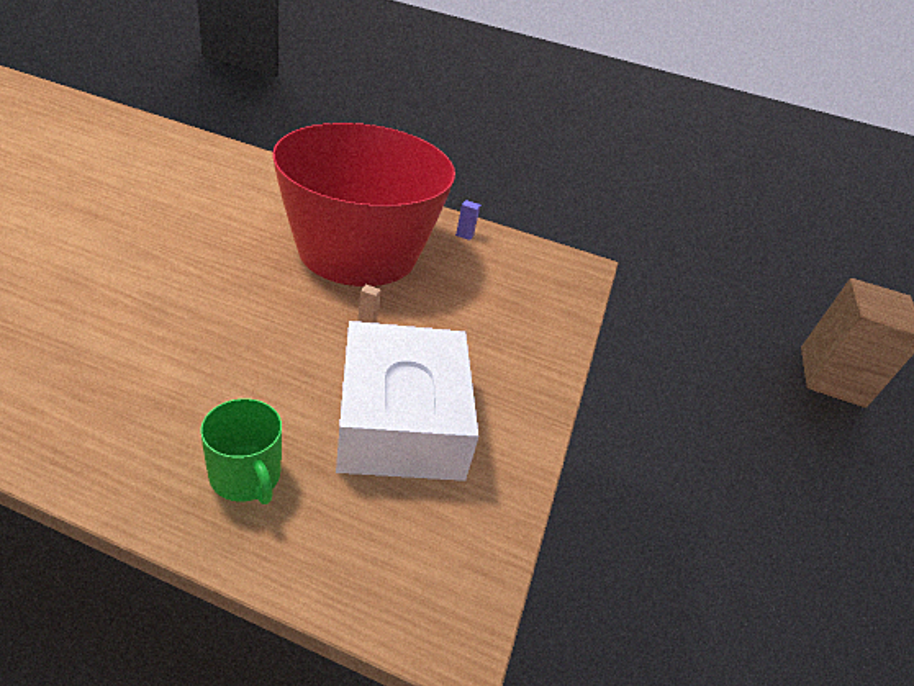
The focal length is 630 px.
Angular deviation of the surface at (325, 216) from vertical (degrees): 12
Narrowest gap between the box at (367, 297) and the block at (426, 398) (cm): 7.9
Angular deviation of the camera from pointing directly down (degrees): 51
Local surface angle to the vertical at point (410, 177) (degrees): 13
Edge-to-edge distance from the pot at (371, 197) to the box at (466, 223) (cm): 7.0
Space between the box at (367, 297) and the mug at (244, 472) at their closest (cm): 24.1
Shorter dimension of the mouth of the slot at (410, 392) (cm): 5.3
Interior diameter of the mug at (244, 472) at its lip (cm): 7.1
